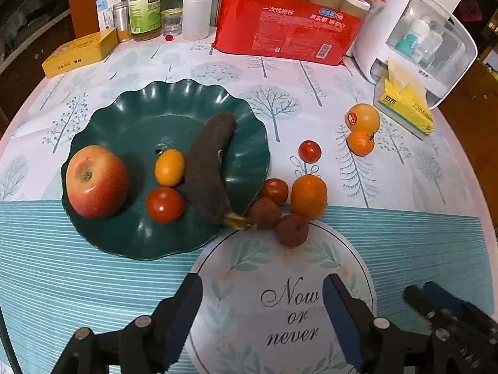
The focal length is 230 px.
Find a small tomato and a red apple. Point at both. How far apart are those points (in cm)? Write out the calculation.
Small tomato: pixel (309, 151), depth ≈ 25.3 cm
Red apple: pixel (97, 181), depth ≈ 15.3 cm
Gap in the image plane ≈ 20.4 cm
Depth gap = 25.3 - 15.3 = 10.0 cm
Total distance = √(gap in the image plane² + depth gap²) = √(20.4² + 10.0²) = 22.7 cm
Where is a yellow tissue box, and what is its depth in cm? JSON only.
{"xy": [405, 106], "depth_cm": 32.9}
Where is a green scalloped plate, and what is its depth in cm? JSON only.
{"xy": [130, 127], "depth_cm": 23.7}
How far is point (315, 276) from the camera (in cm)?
21.9
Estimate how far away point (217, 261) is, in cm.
20.7
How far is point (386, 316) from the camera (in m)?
0.216
